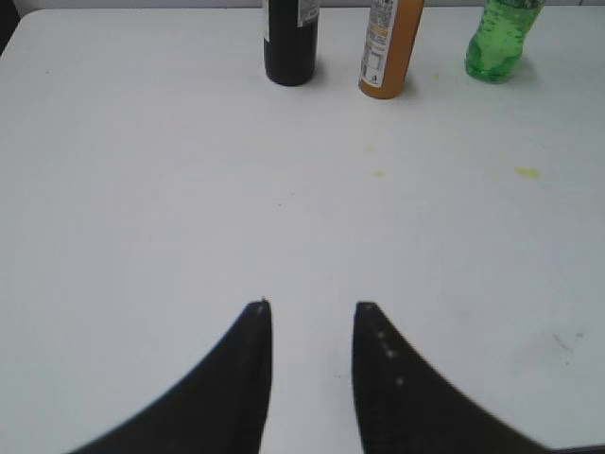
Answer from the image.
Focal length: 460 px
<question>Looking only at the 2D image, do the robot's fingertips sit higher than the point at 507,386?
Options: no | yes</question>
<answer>yes</answer>
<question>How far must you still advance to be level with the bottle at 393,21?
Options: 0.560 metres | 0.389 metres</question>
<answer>0.389 metres</answer>
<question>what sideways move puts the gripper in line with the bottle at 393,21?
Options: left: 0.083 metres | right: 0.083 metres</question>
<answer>right: 0.083 metres</answer>
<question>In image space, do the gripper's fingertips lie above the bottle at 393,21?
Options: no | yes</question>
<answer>no</answer>
